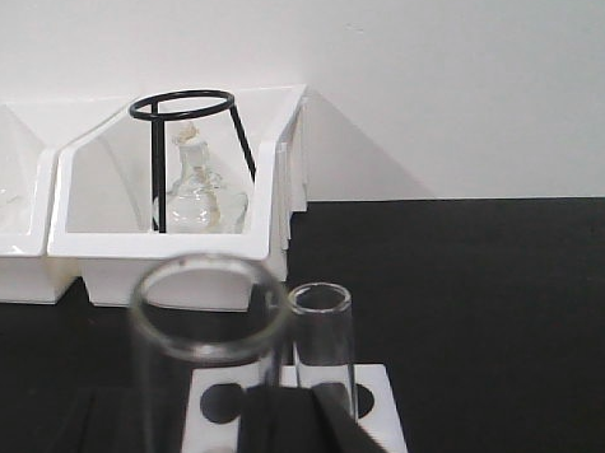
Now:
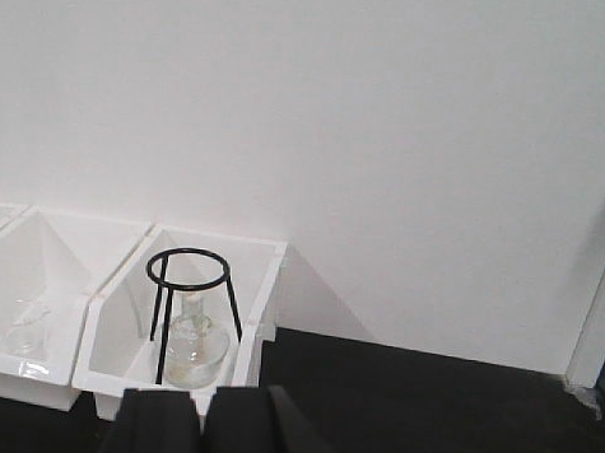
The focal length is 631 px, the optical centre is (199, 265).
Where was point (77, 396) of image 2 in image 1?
[64, 285]
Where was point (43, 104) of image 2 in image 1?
out of view
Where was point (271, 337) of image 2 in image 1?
[302, 206]
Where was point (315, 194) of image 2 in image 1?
[332, 8]
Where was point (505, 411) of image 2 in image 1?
out of view
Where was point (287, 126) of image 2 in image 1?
out of view
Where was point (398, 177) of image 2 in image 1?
out of view
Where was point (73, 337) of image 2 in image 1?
[42, 195]
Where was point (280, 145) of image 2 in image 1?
out of view
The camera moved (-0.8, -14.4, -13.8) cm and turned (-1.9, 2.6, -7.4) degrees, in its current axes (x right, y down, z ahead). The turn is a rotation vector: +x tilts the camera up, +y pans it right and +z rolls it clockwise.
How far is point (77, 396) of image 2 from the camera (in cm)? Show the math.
In image 1: (64, 285)
Lens distortion: small
Corrected for the turn = (64, 285) rotated by (1.9, -2.6, 7.4) degrees = (34, 245)
Disparity in y = 245 - 396 = -151 px
Pixels from centre = 245 - 265 = -20 px
Depth = (focal length × move down - pixels from centre × move ahead) / disparity = (631 × (-14.4) - (-20) × (-13.8)) / (-151) = (-9086.4 - 276) / (-151) = -9362.4 / (-151) = 62.0 cm
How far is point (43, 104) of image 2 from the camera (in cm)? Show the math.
In image 1: out of view, so can't triangulate
Depth ≈ 70.8 cm
